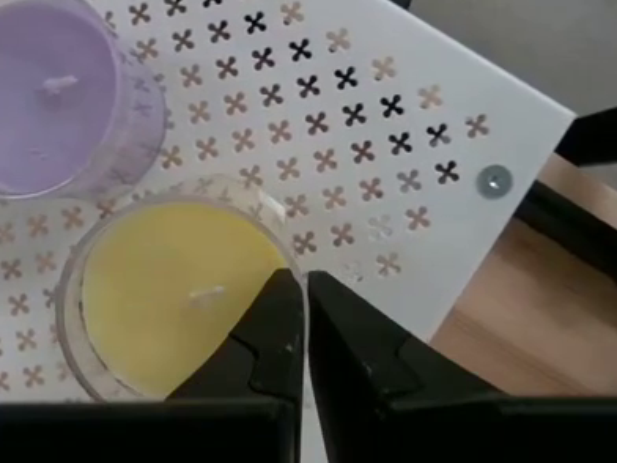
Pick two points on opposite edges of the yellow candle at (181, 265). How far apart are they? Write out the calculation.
True size ≈ 4.2 cm
Endpoints: (102, 360), (227, 212)
Size in the image = √((227 - 102)² + (360 - 212)²) = 194 px
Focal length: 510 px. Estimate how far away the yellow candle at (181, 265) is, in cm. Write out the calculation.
Depth = focal length · true size / size in the image = 510 · 4.2 / 194 = 11.0 cm
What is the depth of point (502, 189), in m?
0.149
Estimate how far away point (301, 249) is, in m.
0.152
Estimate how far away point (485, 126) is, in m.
0.150
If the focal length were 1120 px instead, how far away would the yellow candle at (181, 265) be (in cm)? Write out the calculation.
Depth = focal length · true size / size in the image = 1120 · 4.2 / 194 = 24.2 cm
